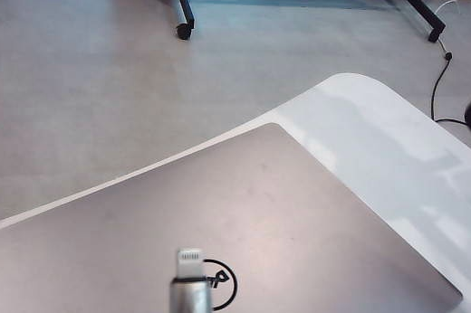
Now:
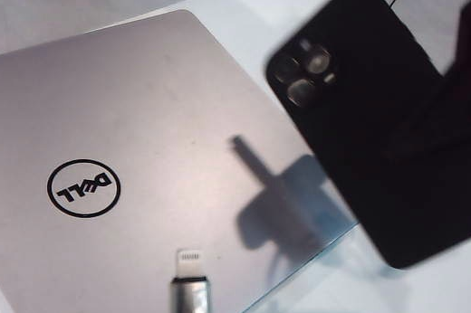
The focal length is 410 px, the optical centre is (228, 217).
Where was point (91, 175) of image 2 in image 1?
[213, 272]
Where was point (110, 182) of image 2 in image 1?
[227, 278]
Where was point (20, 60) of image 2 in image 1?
[150, 180]
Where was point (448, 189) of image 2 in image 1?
out of view
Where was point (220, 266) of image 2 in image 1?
out of view
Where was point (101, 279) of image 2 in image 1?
out of view
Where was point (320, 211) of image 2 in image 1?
[416, 296]
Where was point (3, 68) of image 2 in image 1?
[138, 188]
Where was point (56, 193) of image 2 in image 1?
hidden
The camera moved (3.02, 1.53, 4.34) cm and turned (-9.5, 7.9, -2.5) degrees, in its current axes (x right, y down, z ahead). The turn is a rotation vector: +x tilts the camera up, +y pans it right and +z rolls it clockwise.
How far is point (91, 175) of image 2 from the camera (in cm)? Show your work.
Match in image 1: (213, 272)
Lens distortion: small
Corrected for the turn = (213, 272) rotated by (9.5, -7.9, 2.5) degrees = (155, 202)
Parallax in x = 155 - 91 = 64 px
Pixels from centre = 155 - 228 = -73 px
Depth = (focal length · move right - pixels from centre · move ahead) / parallax = (410 · 3.02 - (-73) · 4.34) / 64 = (1238.2 - (-316.82)) / 64 = 1555.02 / 64 = 24.3 cm
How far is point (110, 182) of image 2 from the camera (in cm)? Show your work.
Match in image 1: (227, 278)
Lens distortion: small
Corrected for the turn = (227, 278) rotated by (9.5, -7.9, 2.5) degrees = (169, 208)
Parallax in x = 169 - 110 = 59 px
Pixels from centre = 169 - 228 = -59 px
Depth = (focal length · move right - pixels from centre · move ahead) / parallax = (410 · 3.02 - (-59) · 4.34) / 59 = (1238.2 - (-256.06)) / 59 = 1494.26 / 59 = 25.3 cm
